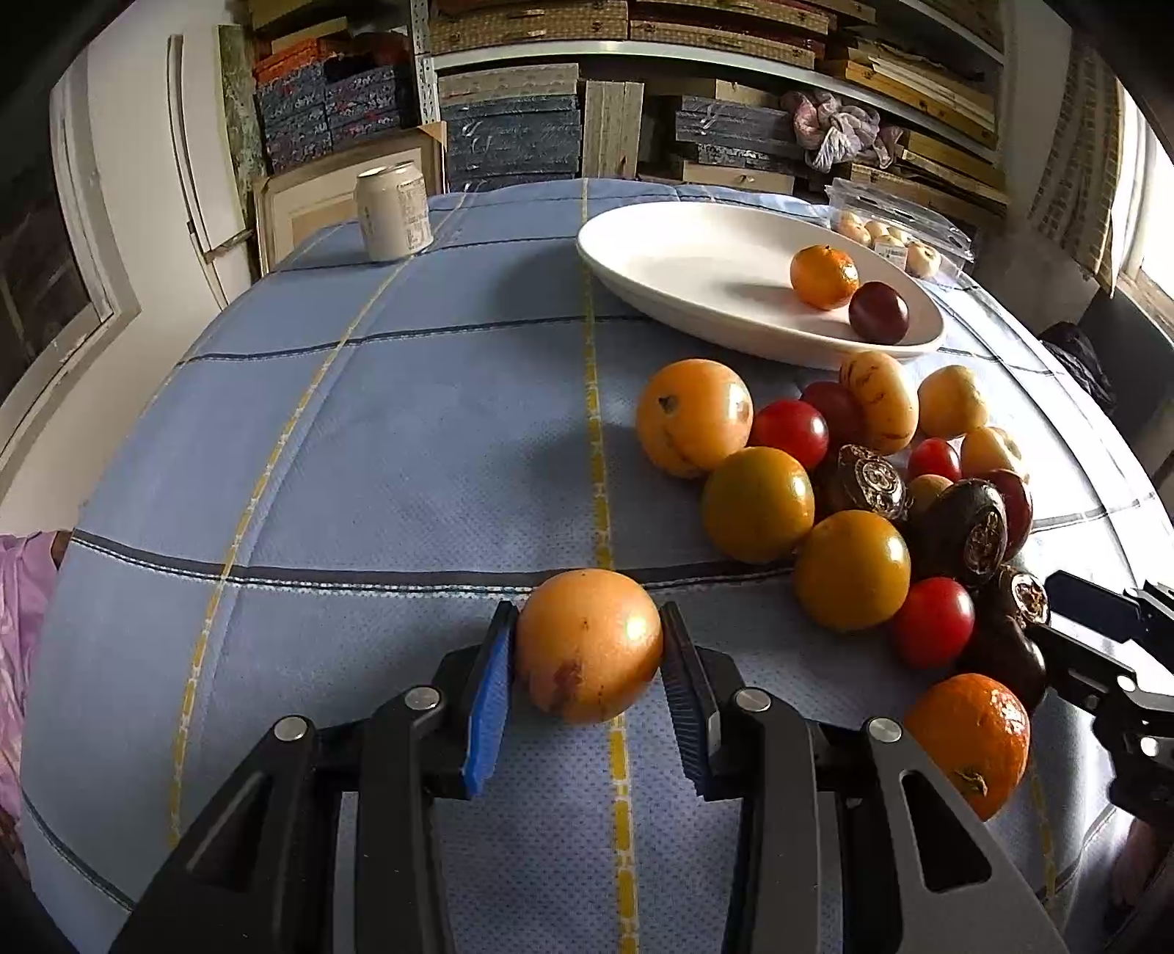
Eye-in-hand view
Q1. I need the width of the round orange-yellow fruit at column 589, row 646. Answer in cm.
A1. Approx. 3.6 cm.

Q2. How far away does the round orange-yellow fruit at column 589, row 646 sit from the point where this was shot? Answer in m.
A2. Approx. 0.099 m.

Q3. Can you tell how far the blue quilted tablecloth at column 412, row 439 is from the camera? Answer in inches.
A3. Approx. 7.4 in.

